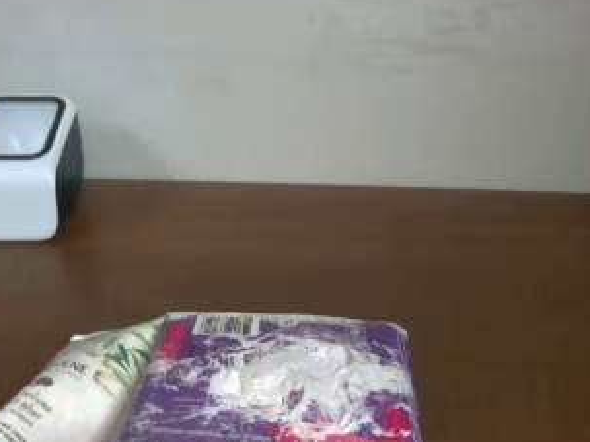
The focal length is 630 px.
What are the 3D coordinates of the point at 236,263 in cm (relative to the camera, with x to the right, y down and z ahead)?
(-4.6, 3.4, 49.3)

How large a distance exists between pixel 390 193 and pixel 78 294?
313mm

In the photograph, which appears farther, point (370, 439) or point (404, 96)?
point (404, 96)

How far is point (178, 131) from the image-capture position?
61.8cm

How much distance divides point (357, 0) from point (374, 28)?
0.028 m

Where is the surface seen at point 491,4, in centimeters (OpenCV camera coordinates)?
(16.9, -18.5, 55.7)

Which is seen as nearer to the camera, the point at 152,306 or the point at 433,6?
the point at 152,306

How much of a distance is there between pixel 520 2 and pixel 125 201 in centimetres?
39.3

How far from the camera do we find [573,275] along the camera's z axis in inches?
19.26

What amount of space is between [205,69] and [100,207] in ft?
0.525

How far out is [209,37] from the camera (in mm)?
577

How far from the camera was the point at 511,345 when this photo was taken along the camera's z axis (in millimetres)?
407

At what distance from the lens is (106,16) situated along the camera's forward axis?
0.571m

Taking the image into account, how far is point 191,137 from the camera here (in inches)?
24.43

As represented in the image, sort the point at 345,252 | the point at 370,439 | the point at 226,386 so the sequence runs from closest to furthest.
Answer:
the point at 370,439 < the point at 226,386 < the point at 345,252

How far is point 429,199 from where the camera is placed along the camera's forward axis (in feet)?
2.013

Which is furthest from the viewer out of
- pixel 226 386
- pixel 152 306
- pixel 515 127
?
pixel 515 127

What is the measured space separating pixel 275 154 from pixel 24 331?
0.303m

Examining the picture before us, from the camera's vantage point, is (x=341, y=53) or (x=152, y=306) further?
(x=341, y=53)

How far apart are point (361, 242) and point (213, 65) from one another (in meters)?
0.215

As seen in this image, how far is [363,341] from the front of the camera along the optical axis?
30.7cm

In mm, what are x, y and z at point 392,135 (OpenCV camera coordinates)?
(93, -81, 613)

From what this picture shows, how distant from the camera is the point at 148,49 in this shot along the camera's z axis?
0.584 metres
